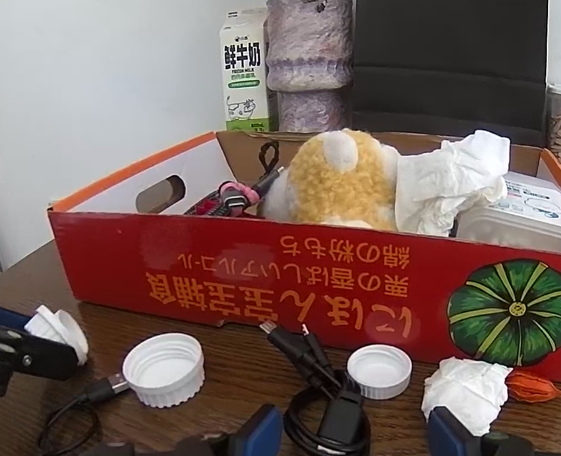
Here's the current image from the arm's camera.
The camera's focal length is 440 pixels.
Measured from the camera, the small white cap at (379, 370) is 19.2 centimeters away.
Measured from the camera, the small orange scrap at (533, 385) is 16.3 centimeters away.
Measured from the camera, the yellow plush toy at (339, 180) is 22.2 centimeters away.
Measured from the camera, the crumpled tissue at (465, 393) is 15.5 centimeters away.
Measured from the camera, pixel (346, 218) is 21.4 centimeters away.
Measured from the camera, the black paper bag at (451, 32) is 49.7 centimeters away.
